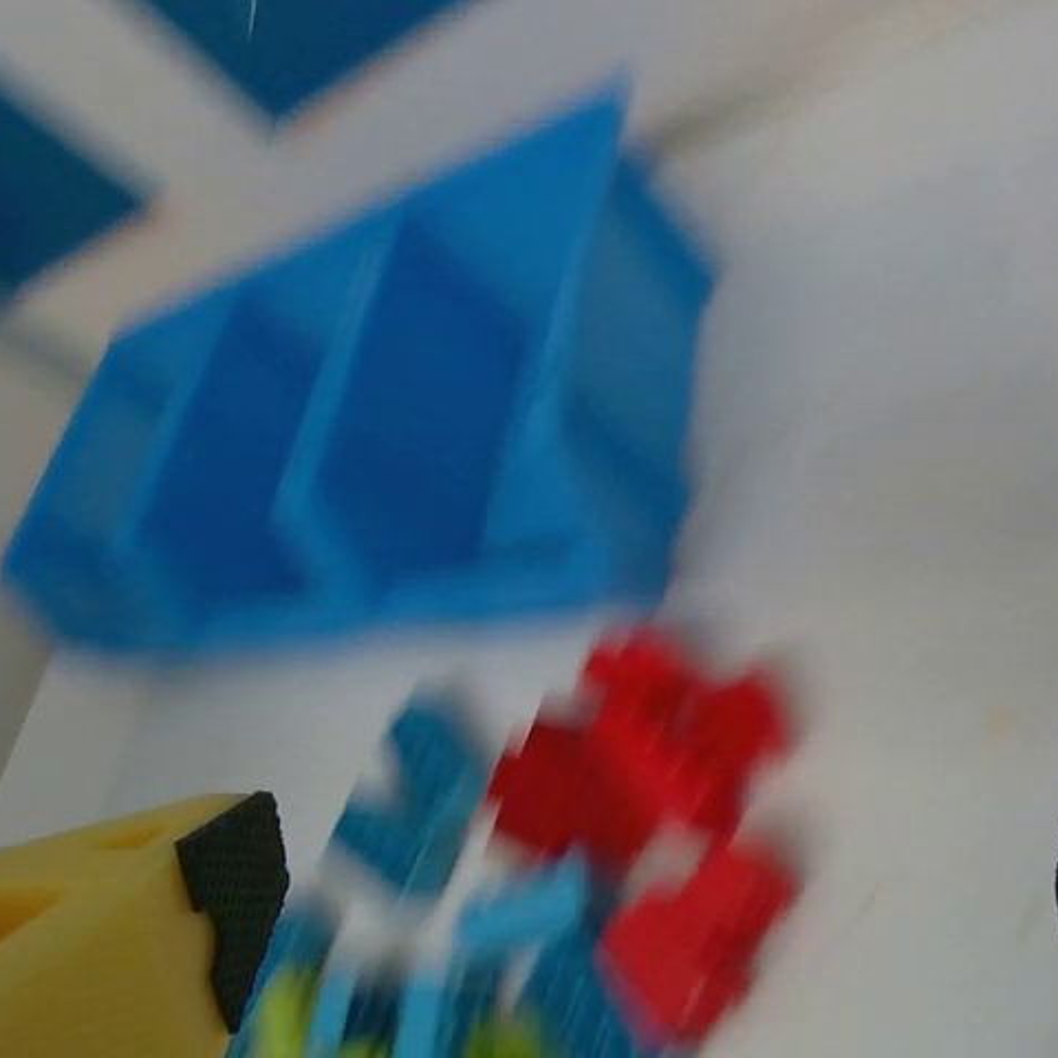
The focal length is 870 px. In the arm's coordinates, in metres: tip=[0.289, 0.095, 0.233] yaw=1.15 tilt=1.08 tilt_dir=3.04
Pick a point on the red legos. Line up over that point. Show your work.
Red legos: pixel (664, 772)
Going straight down, the gripper lands at: (1041, 963)
Error right in the picture ~ -0.113 m
Error up in the picture ~ 0.064 m
Picture right, in the arm's axes = (cos(yaw), sin(yaw)) = (cos(1.15), sin(1.15)) = (0.408, 0.913)
Picture up, in the arm's axes = (-sin(yaw), cos(yaw)) = (-0.913, 0.408)
Move = error right * picture right + error up * picture up = -0.113 * (0.408, 0.913) + 0.064 * (-0.913, 0.408) = (-0.105, -0.077) m
New position = tip + move = (0.289, 0.095) + (-0.105, -0.077) = (0.184, 0.018) m
Length of the move = sqrt((-0.105)**2 + (-0.077)**2) = 0.130 m
Lined up before the move (within 0.02 m)? 0.130 >= 0.02, so no
